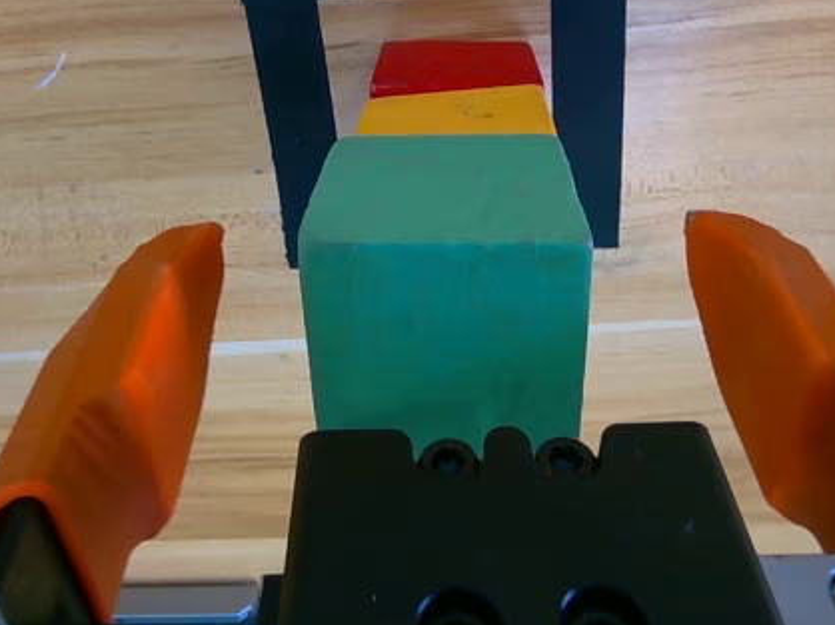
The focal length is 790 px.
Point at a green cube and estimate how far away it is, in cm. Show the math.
Location: (448, 288)
Endpoints: (302, 294), (588, 294)
Size in pixels = 588 − 302 = 286 px
Real size ≈ 4.0 cm
Depth = focal length × real size / size in pixels = 790 × 4.0 / 286 = 11.0 cm
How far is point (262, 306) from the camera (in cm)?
25.4
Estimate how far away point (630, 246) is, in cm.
23.9
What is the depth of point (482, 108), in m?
0.158
